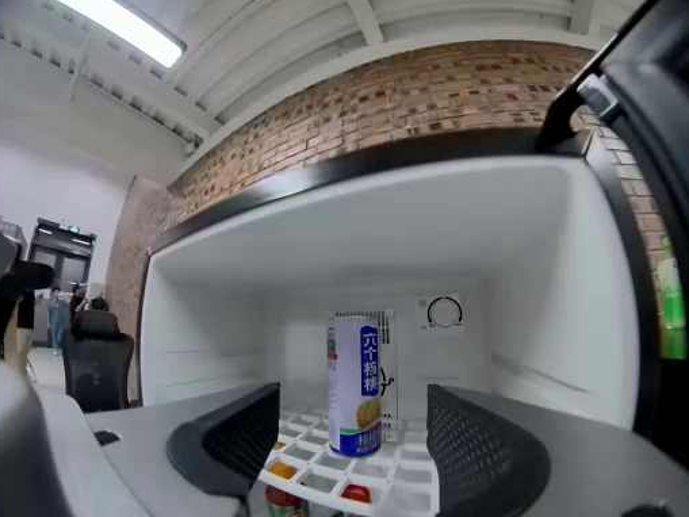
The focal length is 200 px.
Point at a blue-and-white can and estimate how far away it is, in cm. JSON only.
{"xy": [356, 385], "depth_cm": 16.4}
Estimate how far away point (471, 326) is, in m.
0.240
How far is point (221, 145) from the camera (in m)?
1.218
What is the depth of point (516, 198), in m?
0.086
